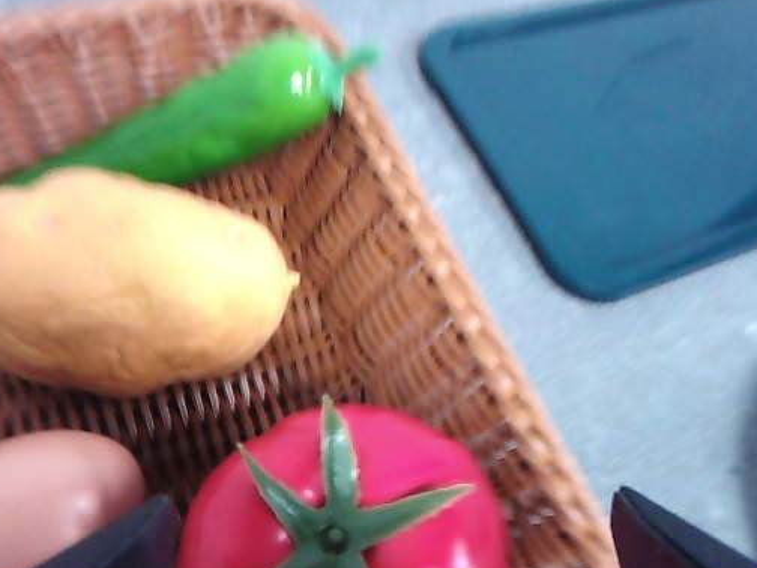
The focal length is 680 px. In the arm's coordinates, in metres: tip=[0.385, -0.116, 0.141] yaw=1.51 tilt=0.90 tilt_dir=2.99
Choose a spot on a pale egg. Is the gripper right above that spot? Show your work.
Pale egg: at (17, 508)
Spot straight below the gripper: (382, 555)
Gap right in the picture ≈ -0.089 m
Gap up in the picture ≈ 0.015 m
Picture right, in the arm's axes = (cos(yaw), sin(yaw)) = (cos(1.51), sin(1.51)) = (0.061, 0.998)
Picture up, in the arm's axes = (-sin(yaw), cos(yaw)) = (-0.998, 0.061)
Move = gap right × picture right + gap up × picture up = -0.089 × (0.061, 0.998) + 0.015 × (-0.998, 0.061) = (-0.020, -0.088) m
Goal = tip + move = (0.385, -0.116) + (-0.020, -0.088) = (0.365, -0.204) m
Distance to move = √((-0.020)² + (-0.088)²) = 0.090 m
Lined up (within 0.02 m)? 0.090 ≥ 0.02, so no
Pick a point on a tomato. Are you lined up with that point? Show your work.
Tomato: at (343, 556)
Spot straight below the gripper: (382, 555)
Gap right in the picture ≈ -0.009 m
Gap up in the picture ≈ -0.001 m
Picture right, in the arm's axes = (cos(yaw), sin(yaw)) = (cos(1.51), sin(1.51)) = (0.061, 0.998)
Picture up, in the arm's axes = (-sin(yaw), cos(yaw)) = (-0.998, 0.061)
Move = gap right × picture right + gap up × picture up = -0.009 × (0.061, 0.998) + (-0.001) × (-0.998, 0.061) = (0.000, -0.009) m
Goal = tip + move = (0.385, -0.116) + (0.000, -0.009) = (0.385, -0.125) m
Distance to move = √(0.000² + (-0.009)²) = 0.009 m
Lined up (within 0.02 m)? 0.009 < 0.02, so yes
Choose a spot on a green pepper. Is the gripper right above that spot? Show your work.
Green pepper: at (197, 123)
Spot straight below the gripper: (382, 555)
Gap right in the picture ≈ -0.060 m
Gap up in the picture ≈ 0.138 m
Picture right, in the arm's axes = (cos(yaw), sin(yaw)) = (cos(1.51), sin(1.51)) = (0.061, 0.998)
Picture up, in the arm's axes = (-sin(yaw), cos(yaw)) = (-0.998, 0.061)
Move = gap right × picture right + gap up × picture up = -0.060 × (0.061, 0.998) + 0.138 × (-0.998, 0.061) = (-0.141, -0.051) m
Goal = tip + move = (0.385, -0.116) + (-0.141, -0.051) = (0.244, -0.167) m
Distance to move = √((-0.141)² + (-0.051)²) = 0.150 m
Lined up (within 0.02 m)? 0.150 ≥ 0.02, so no
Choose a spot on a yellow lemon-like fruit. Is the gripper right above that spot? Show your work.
Yellow lemon-like fruit: at (116, 278)
Spot straight below the gripper: (382, 555)
Gap right in the picture ≈ -0.071 m
Gap up in the picture ≈ 0.071 m
Picture right, in the arm's axes = (cos(yaw), sin(yaw)) = (cos(1.51), sin(1.51)) = (0.061, 0.998)
Picture up, in the arm's axes = (-sin(yaw), cos(yaw)) = (-0.998, 0.061)
Move = gap right × picture right + gap up × picture up = -0.071 × (0.061, 0.998) + 0.071 × (-0.998, 0.061) = (-0.075, -0.067) m
Goal = tip + move = (0.385, -0.116) + (-0.075, -0.067) = (0.310, -0.183) m
Distance to move = √((-0.075)² + (-0.067)²) = 0.101 m
Lined up (within 0.02 m)? 0.101 ≥ 0.02, so no
